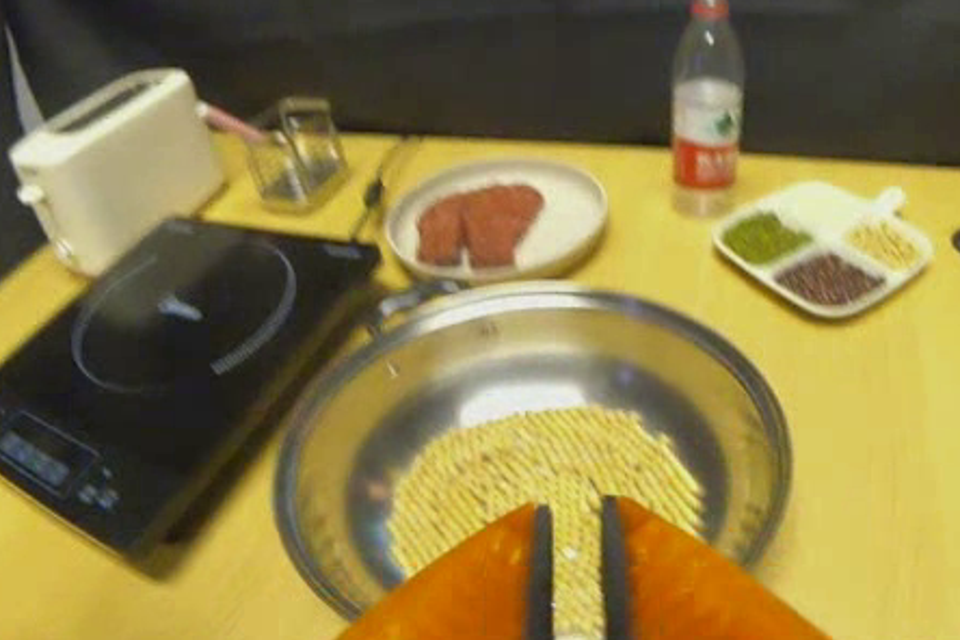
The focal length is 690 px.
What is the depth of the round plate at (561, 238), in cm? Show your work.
Actual span ~ 21.2 cm
Opposite edges: (383, 233), (606, 209)
Span in the image = sqrt((606 - 383)**2 + (233 - 209)**2) = 224 px
Depth = focal length * actual span / span in the image = 690 * 21.2 / 224 = 65.3 cm
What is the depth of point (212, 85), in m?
0.841
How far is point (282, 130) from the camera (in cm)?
74.7
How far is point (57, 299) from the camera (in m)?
0.568
